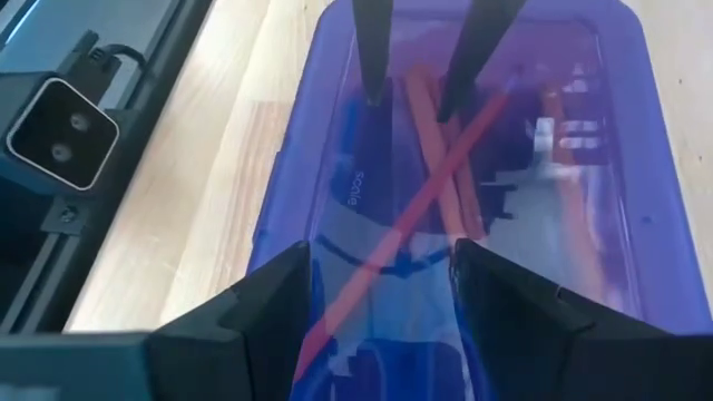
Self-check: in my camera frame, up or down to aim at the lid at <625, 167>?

up

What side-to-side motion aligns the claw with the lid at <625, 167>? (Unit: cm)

11.3 cm to the right

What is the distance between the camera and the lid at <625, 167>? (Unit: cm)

16.4 cm

